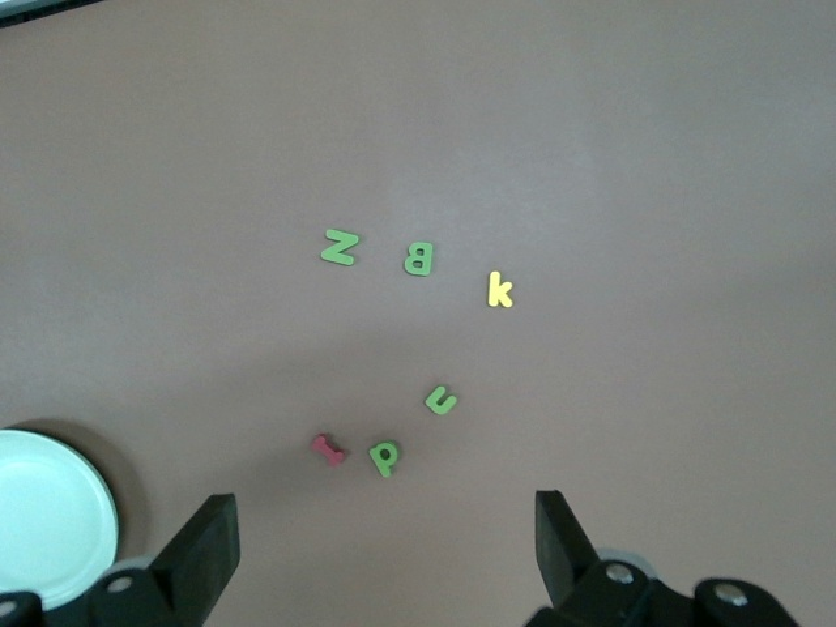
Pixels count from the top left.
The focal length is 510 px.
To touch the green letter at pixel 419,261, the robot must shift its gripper 1.3 centimetres right, 7.3 centimetres up and 33.5 centimetres forward.
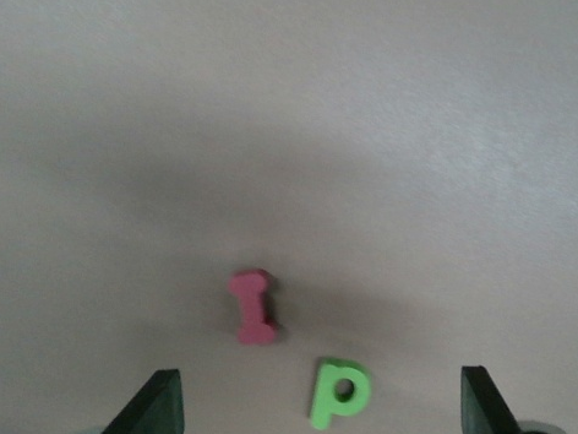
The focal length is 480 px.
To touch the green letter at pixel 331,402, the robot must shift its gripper 0.1 centimetres right, 3.7 centimetres down and 4.8 centimetres forward.
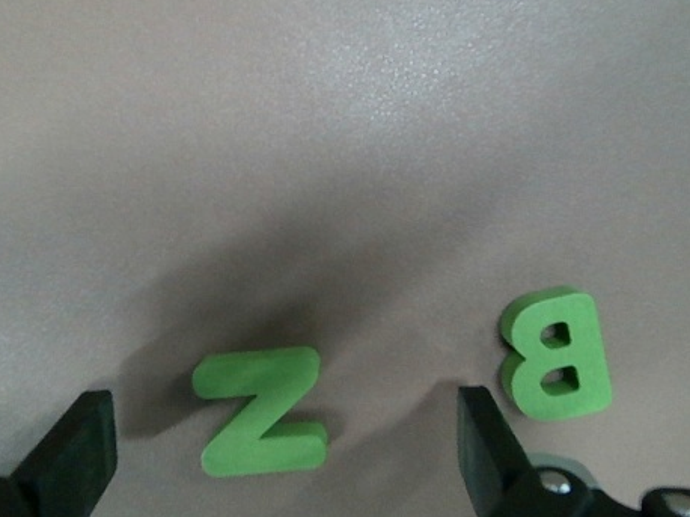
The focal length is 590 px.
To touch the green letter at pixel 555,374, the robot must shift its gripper 7.1 centimetres right, 1.1 centimetres up and 1.2 centimetres back.
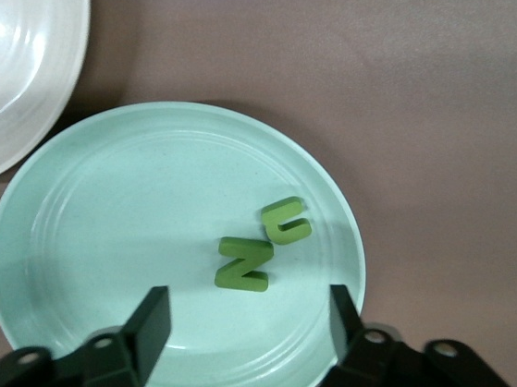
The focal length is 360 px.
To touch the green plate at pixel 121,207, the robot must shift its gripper 7.5 centimetres left, 3.2 centimetres up and 4.5 centimetres forward.
